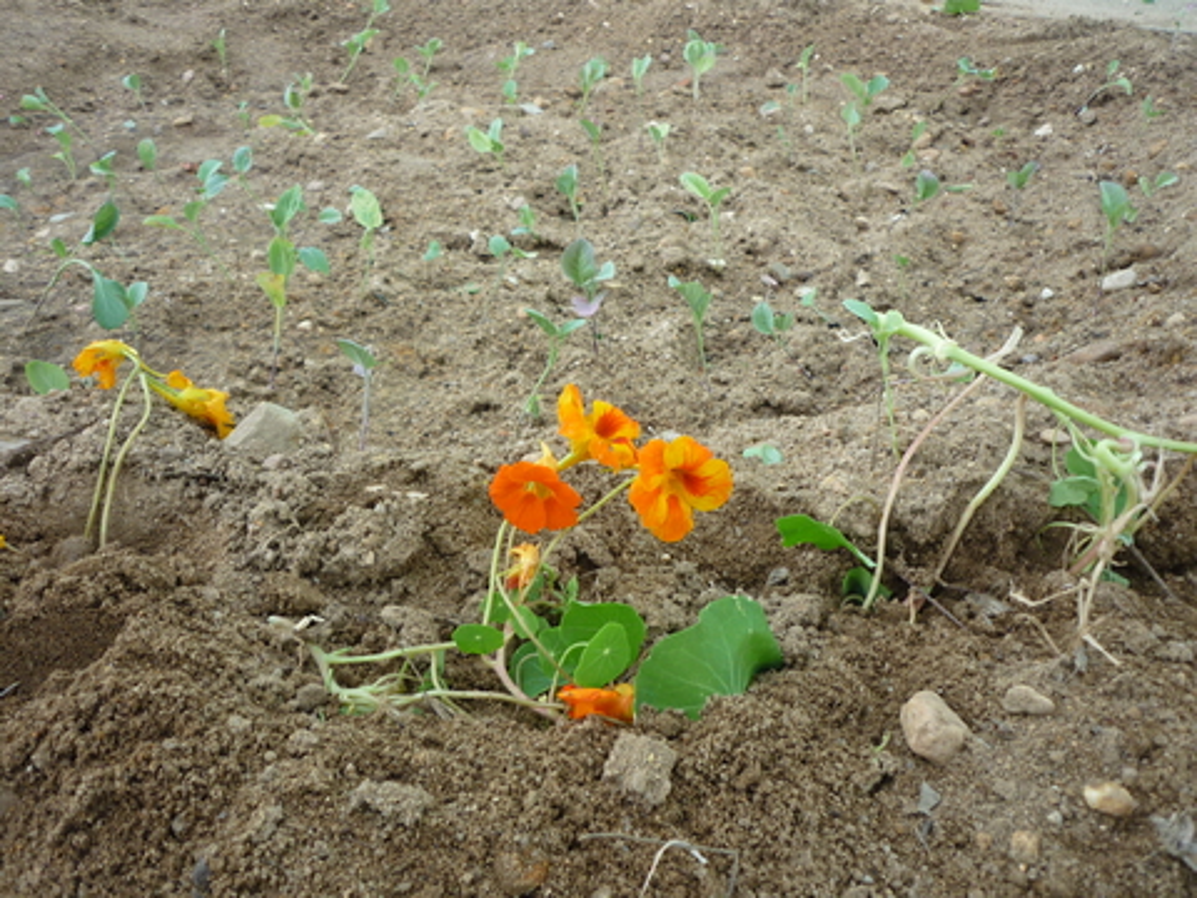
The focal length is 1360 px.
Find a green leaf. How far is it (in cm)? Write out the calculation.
Pixel: (709, 659)
Opposite edges: (637, 704), (766, 622)
Size in the image = sqrt((766 - 637)^2 + (704 - 622)^2) = 153 px
True size: about 7.6 cm
Distance = focal length * true size / size in the image = 1360 * 7.6 / 153 = 67.6 cm
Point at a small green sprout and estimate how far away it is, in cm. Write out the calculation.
Pixel: (365, 375)
Opposite edges: (355, 342), (365, 450)
Size in the image = sqrt((365 - 355)^2 + (450 - 342)^2) = 108 px
True size: about 6.8 cm
Distance = focal length * true size / size in the image = 1360 * 6.8 / 108 = 85.6 cm
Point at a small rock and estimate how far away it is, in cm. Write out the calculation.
Pixel: (642, 767)
Opposite edges: (614, 747), (669, 789)
Size in the image = sqrt((669 - 614)^2 + (789 - 747)^2) = 69 px
True size: about 3.2 cm
Distance = focal length * true size / size in the image = 1360 * 3.2 / 69 = 63.1 cm
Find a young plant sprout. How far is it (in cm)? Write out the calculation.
Pixel: (587, 280)
Opposite edges: (579, 238), (597, 350)
Size in the image = sqrt((597 - 579)^2 + (350 - 238)^2) = 113 px
True size: about 7.7 cm
Distance = focal length * true size / size in the image = 1360 * 7.7 / 113 = 92.7 cm
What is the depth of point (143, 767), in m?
0.615
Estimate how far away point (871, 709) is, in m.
0.665
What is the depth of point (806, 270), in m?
1.136
